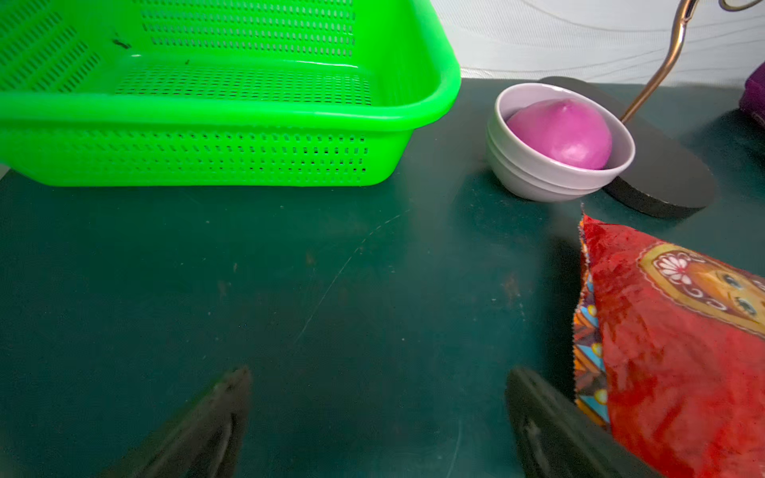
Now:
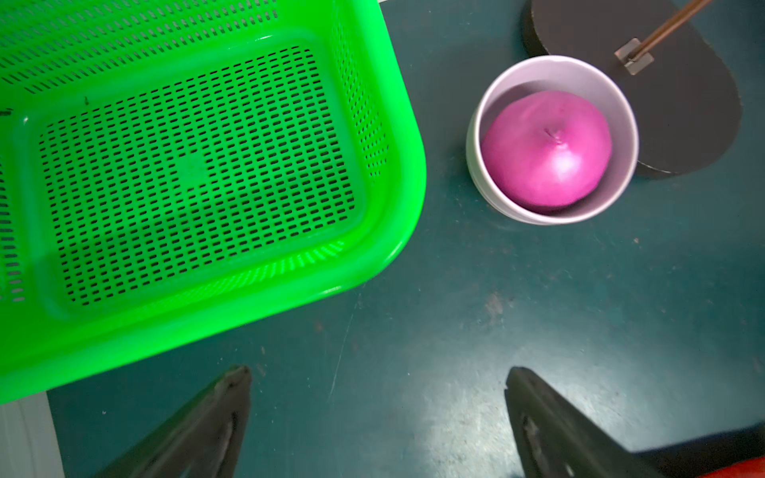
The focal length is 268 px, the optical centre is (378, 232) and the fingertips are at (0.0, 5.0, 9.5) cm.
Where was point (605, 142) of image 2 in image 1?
[606, 129]
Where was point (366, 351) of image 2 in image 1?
[356, 299]
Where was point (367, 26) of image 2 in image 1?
[422, 14]
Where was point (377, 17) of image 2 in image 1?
[433, 10]
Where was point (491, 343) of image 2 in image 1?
[505, 327]
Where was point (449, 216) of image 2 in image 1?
[465, 201]
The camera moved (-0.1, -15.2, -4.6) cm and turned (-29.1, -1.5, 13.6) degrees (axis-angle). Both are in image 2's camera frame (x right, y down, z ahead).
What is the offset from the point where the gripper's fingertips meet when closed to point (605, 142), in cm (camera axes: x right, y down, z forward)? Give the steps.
Match in image 1: (606, 129)
Lens distortion: small
With the camera's turn undone = (606, 129) rotated by (29.1, 1.5, -13.6) degrees = (683, -199)
Disparity in y = -199 − 142 = -341 px
Pixels from centre = -199 − 232 = -431 px
Depth = (focal length × move down − pixels from centre × move ahead) ÷ disparity = (268 × (-15.2) − (-431) × (-4.6)) ÷ (-341) = (-4073.6 − 1982.6) ÷ (-341) = -6056.2 ÷ (-341) = 17.8 cm
Right of the camera ≈ 15.1 cm
Down from the camera ≈ -5.5 cm
From the fingertips = (right, down, depth) − fingertips = (15.1, -5.5, 17.8) − (0.0, 5.0, 9.5) = (15.1, -10.5, 8.3) cm
Is that point where the fingertips would close? no
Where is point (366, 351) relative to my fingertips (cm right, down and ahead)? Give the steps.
Match in image 1: (356, 299)
Lens distortion: small
With the camera's turn undone = (356, 299) rotated by (29.1, 1.5, -13.6) degrees = (363, 164)
Disparity in y = 164 − 351 = -187 px
Pixels from centre = 164 − 232 = -68 px
Depth = (focal length × move down − pixels from centre × move ahead) ÷ disparity = (268 × (-15.2) − (-68) × (-4.6)) ÷ (-187) = (-4073.6 − 312.8) ÷ (-187) = -4386.4 ÷ (-187) = 23.5 cm
Right of the camera ≈ -1.0 cm
Down from the camera ≈ 9.7 cm
From the fingertips = (right, down, depth) − fingertips = (-1.0, 9.7, 23.5) − (0.0, 5.0, 9.5) = (-1.0, 4.7, 14.0) cm
Is that point where the fingertips would close? no
